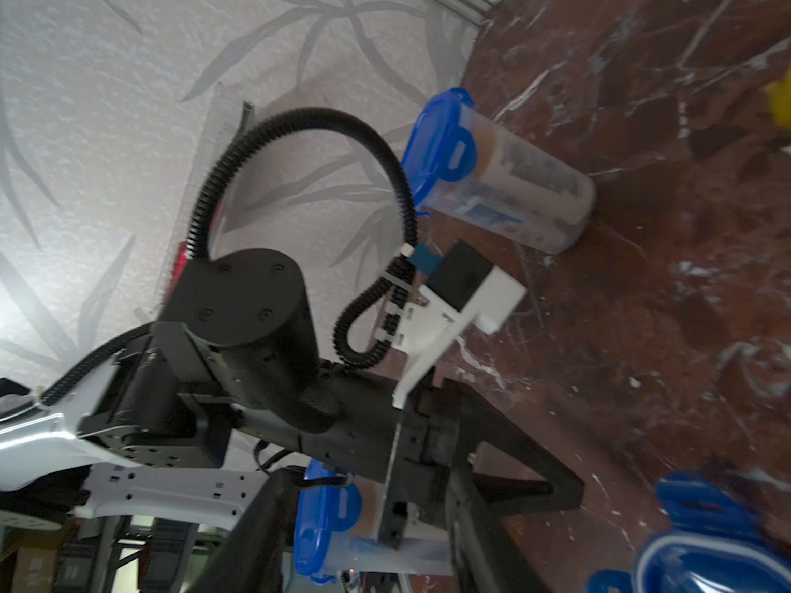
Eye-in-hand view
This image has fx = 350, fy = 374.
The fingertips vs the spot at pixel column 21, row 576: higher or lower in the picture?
In the picture, the fingertips appear higher than the spot at pixel column 21, row 576.
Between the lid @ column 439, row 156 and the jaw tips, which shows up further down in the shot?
The jaw tips are further down in the shot.
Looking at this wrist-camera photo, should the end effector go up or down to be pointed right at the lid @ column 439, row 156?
In my own camera frame, to point at the lid @ column 439, row 156 I have to go up.
